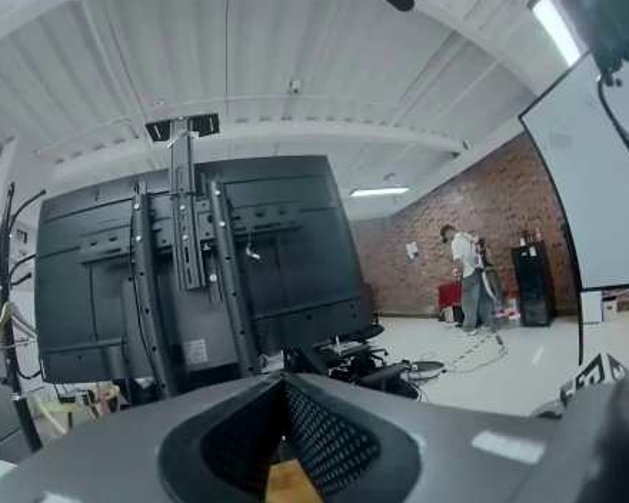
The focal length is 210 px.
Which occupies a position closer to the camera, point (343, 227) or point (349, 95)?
point (343, 227)

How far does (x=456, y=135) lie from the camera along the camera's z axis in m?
2.631

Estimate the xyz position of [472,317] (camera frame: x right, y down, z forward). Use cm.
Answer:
(219.7, 85.8, 259.4)

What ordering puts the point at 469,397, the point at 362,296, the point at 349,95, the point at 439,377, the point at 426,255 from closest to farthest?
the point at 362,296 → the point at 469,397 → the point at 439,377 → the point at 349,95 → the point at 426,255

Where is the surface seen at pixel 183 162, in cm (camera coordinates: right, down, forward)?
(-36.1, -26.3, 52.7)

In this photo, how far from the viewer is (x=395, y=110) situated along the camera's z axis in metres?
2.106

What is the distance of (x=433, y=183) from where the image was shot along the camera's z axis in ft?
11.052

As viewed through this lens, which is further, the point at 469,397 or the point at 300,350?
the point at 469,397

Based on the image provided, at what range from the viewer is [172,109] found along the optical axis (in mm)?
1382

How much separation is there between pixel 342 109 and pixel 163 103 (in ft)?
5.246

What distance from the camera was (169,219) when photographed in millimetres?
481

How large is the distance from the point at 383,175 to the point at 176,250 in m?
3.426

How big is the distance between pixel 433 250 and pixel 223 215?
3.845 meters

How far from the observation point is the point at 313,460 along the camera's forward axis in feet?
0.238

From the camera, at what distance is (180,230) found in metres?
0.480

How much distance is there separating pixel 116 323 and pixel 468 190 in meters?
3.946

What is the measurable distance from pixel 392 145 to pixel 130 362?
3.140 metres

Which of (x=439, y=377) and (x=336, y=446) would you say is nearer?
(x=336, y=446)

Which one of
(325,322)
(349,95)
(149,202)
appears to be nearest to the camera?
(149,202)

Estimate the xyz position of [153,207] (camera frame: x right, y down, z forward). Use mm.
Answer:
(-422, -126, 479)

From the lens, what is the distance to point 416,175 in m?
3.509

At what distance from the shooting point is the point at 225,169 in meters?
0.667

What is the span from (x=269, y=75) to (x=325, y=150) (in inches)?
46.15
